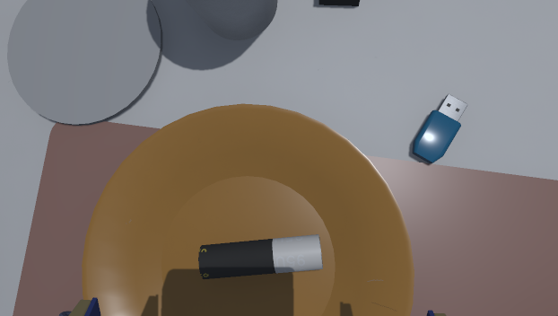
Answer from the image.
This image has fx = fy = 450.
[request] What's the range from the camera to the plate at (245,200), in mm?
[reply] The plate at (245,200) sits about 256 millimetres away.
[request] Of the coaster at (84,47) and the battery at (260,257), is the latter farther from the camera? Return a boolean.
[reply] False
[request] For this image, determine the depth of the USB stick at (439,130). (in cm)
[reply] It's about 24.7 centimetres away.
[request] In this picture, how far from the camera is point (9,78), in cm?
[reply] Roughly 28.4 centimetres.
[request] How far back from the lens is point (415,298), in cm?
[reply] Looks like 24.6 centimetres.
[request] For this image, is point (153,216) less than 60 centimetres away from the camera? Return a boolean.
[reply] True
